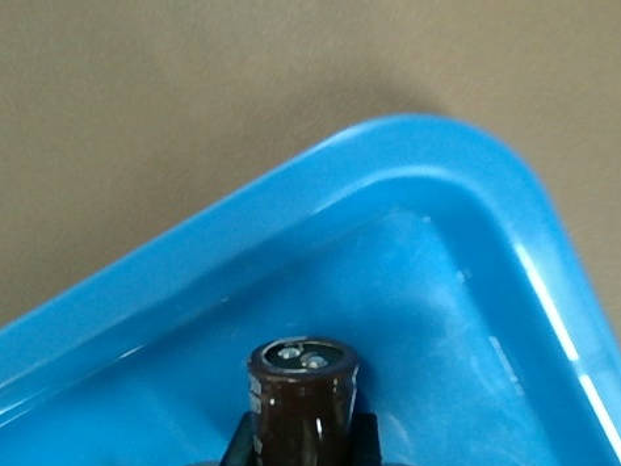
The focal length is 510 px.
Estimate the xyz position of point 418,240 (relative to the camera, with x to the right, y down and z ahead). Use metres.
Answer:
(0.031, 0.002, 0.147)

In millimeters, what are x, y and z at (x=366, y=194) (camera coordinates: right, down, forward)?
(14, -9, 123)

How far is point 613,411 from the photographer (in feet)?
0.39

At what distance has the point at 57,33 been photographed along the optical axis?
0.15m

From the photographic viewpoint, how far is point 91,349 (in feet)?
0.45

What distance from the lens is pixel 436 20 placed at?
141 millimetres

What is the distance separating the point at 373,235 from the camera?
147 mm

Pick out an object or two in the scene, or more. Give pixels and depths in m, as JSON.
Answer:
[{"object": "blue tray", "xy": [533, 230], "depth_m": 0.114}, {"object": "capacitor", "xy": [302, 436], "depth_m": 0.123}]

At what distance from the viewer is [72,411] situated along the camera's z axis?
16.2 centimetres

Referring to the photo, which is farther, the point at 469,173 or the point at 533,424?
the point at 533,424

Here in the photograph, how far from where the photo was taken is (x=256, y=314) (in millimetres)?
152

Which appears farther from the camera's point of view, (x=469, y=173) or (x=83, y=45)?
(x=83, y=45)

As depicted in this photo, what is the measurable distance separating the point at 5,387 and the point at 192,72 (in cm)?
9.8

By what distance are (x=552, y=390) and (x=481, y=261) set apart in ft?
0.14

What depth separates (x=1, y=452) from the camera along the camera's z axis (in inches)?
6.52

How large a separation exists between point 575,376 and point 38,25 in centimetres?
17.2

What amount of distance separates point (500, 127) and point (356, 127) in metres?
0.05
